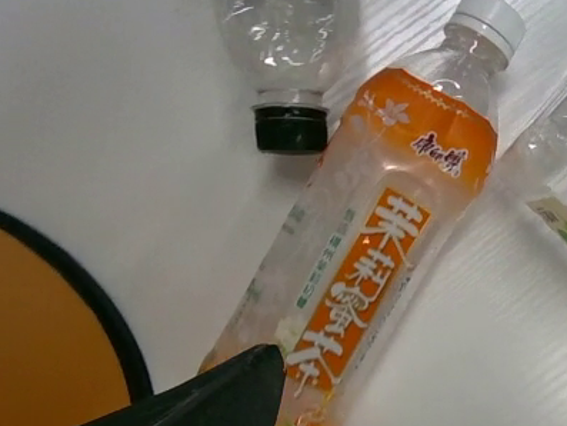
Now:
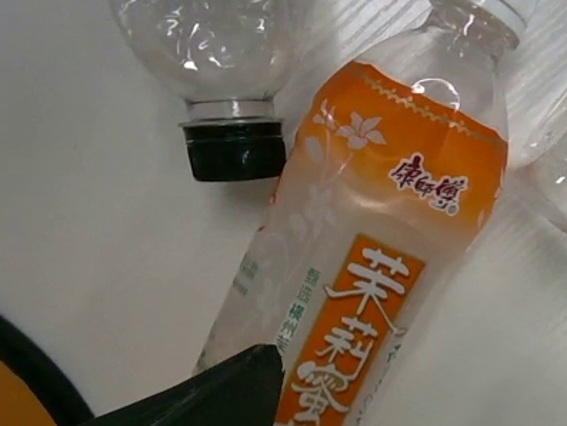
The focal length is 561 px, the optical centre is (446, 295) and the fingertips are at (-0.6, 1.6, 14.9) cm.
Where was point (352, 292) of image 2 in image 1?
[377, 230]
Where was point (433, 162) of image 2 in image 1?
[443, 138]
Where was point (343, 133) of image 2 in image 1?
[379, 114]
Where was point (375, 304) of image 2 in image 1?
[394, 242]
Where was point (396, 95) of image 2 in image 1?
[419, 88]
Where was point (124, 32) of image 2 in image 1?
[223, 35]
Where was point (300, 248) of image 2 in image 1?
[341, 195]
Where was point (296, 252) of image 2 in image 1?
[337, 198]
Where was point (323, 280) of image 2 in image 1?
[357, 218]
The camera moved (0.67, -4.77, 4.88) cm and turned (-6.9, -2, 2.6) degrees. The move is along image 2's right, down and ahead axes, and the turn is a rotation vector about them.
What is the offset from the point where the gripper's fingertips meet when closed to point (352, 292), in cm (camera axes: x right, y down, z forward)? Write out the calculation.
In image 1: (377, 230)
Lens distortion: small
Corrected for the turn = (377, 230) rotated by (6.9, 2, -2.6) degrees = (391, 163)
Shift in y = 163 − 292 = -129 px
Pixels from centre = 163 − 295 = -132 px
Depth = (focal length × move down − pixels from centre × move ahead) ÷ shift = (561 × (-4.77) − (-132) × 4.88) ÷ (-129) = (-2675.97 − (-644.16)) ÷ (-129) = -2031.81 ÷ (-129) = 15.8 cm
Right of the camera = (x − centre x) × depth ÷ focal length = (352 − 446) × 15.8 ÷ 561 = -2.6 cm
Down from the camera = (y − centre y) × depth ÷ focal length = (292 − 295) × 15.8 ÷ 561 = -0.1 cm
Offset = (right, down, depth) − fingertips = (-2.6, -0.1, 15.8) − (-0.6, 1.6, 14.9) = (-2.0, -1.7, 0.9) cm
Between the fingers? no
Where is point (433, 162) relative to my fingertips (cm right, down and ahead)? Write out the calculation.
In image 1: (443, 138)
Lens distortion: small
Corrected for the turn = (443, 138) rotated by (6.9, 2, -2.6) degrees = (454, 62)
Shift in y = 62 − 162 = -100 px
Pixels from centre = 62 − 295 = -233 px
Depth = (focal length × move down − pixels from centre × move ahead) ÷ shift = (561 × (-4.77) − (-233) × 4.88) ÷ (-100) = (-2675.97 − (-1137.04)) ÷ (-100) = -1538.93 ÷ (-100) = 15.4 cm
Right of the camera = (x − centre x) × depth ÷ focal length = (433 − 446) × 15.4 ÷ 561 = -0.4 cm
Down from the camera = (y − centre y) × depth ÷ focal length = (162 − 295) × 15.4 ÷ 561 = -3.7 cm
Offset = (right, down, depth) − fingertips = (-0.4, -3.7, 15.4) − (-0.6, 1.6, 14.9) = (0.2, -5.3, 0.5) cm
Between the fingers? no
